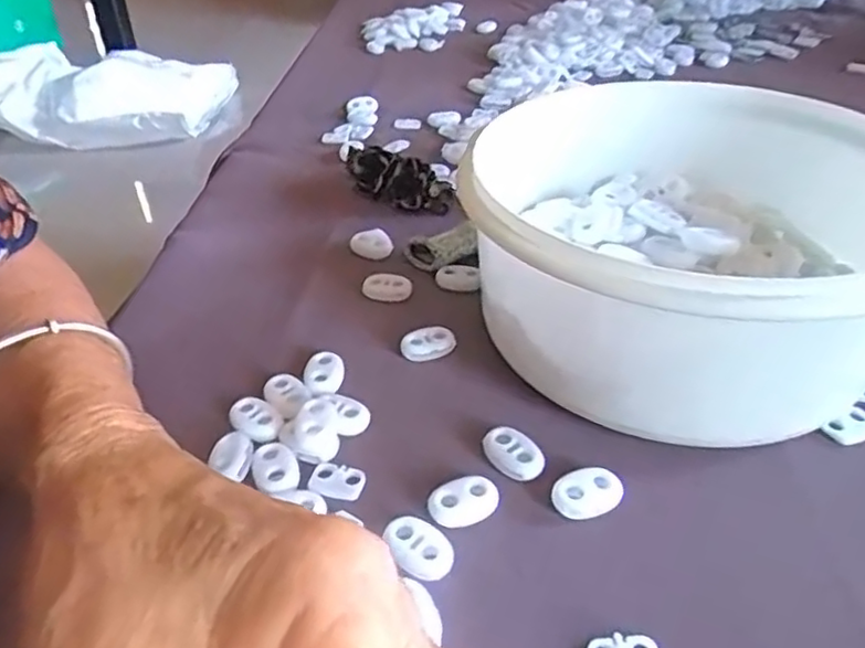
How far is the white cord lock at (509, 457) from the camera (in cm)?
23.6
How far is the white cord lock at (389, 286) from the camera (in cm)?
31.9
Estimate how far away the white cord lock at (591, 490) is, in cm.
22.0
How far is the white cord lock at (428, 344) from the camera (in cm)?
28.4
